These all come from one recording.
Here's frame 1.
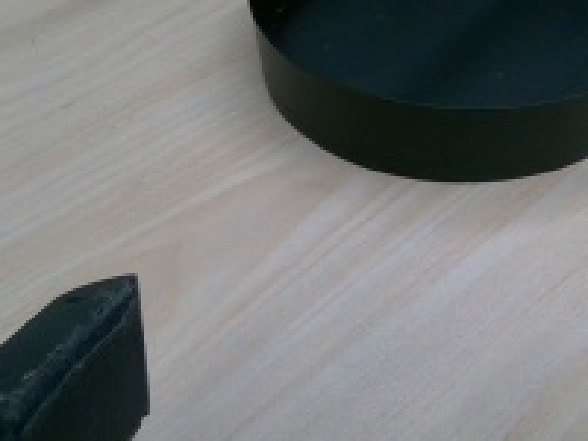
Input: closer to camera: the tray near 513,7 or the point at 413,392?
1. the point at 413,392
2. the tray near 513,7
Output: 1.
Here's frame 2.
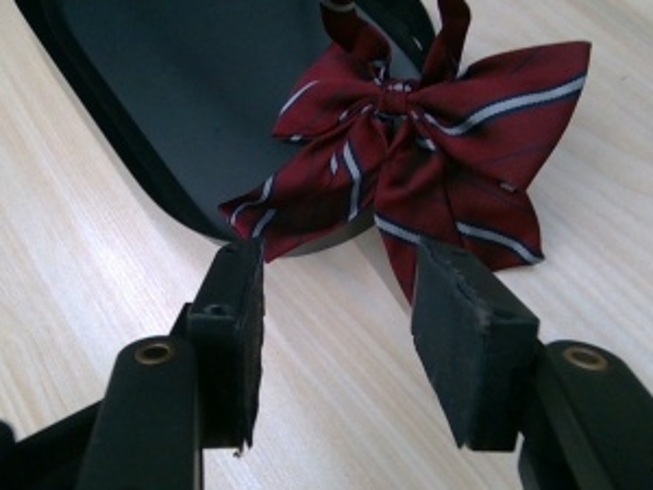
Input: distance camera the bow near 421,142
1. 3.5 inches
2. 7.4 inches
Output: 2.
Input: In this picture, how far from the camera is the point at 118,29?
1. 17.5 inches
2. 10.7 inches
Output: 2.
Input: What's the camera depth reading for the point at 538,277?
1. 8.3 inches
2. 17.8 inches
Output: 1.
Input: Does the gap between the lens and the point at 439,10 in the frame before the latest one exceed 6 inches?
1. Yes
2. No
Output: 1.
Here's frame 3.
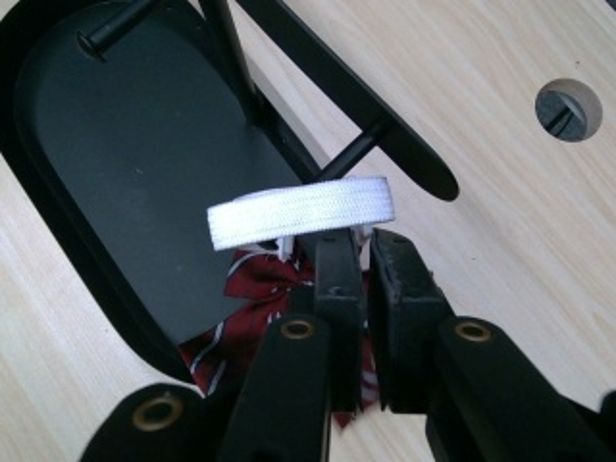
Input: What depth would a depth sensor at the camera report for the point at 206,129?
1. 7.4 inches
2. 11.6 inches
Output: 2.
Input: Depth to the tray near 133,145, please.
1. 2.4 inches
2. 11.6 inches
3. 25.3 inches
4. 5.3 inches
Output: 2.
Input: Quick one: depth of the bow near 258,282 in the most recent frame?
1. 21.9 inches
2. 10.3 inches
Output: 2.
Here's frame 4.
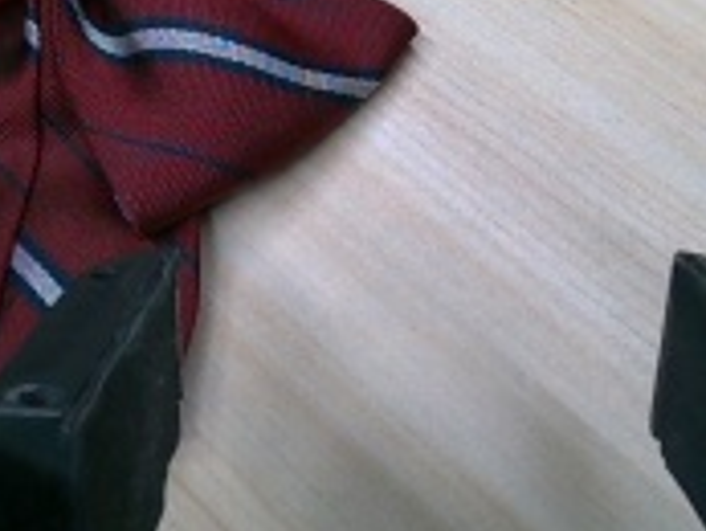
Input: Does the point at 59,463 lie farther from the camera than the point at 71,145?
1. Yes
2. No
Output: 2.
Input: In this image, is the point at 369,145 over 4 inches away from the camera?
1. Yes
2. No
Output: 1.
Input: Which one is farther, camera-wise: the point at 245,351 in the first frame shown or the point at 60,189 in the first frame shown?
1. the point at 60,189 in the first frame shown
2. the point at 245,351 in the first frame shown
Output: 1.
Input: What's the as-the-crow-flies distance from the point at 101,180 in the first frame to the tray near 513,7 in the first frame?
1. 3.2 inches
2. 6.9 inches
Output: 2.
